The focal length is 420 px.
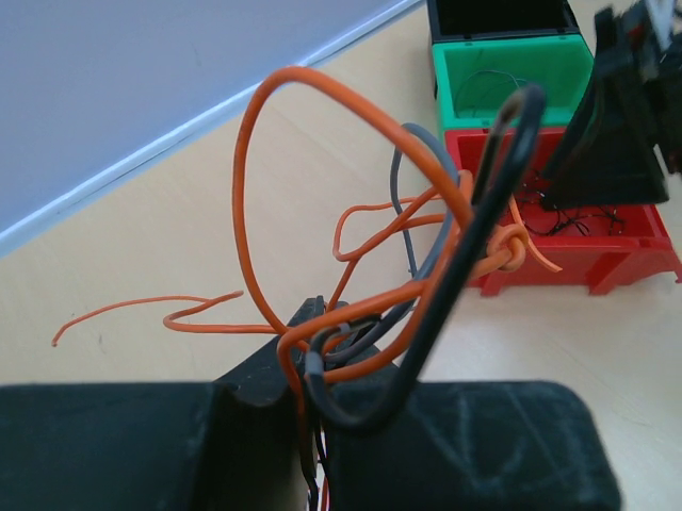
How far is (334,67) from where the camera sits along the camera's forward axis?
524 millimetres

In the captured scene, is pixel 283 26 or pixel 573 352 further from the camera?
pixel 283 26

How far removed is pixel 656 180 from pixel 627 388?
0.156m

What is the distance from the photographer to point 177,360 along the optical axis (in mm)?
348

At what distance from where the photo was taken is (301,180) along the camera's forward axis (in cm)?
43.5

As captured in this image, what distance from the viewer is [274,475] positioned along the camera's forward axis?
0.063 metres

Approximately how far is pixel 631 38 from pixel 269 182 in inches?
12.59

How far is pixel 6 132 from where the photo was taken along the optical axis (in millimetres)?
385

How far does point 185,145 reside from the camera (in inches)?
19.10

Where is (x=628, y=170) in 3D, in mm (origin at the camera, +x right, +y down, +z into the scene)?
(176, -56, 255)

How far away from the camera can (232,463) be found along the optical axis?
0.046 meters

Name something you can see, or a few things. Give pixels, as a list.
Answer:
- black wire (470, 244)

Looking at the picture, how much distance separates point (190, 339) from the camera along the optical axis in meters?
0.357

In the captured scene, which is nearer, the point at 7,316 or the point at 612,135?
the point at 612,135

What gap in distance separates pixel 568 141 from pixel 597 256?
0.086 metres

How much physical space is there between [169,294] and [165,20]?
272mm

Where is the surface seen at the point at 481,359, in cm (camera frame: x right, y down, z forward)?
(10.8, 7.7, 32.7)

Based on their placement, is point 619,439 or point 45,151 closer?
point 619,439
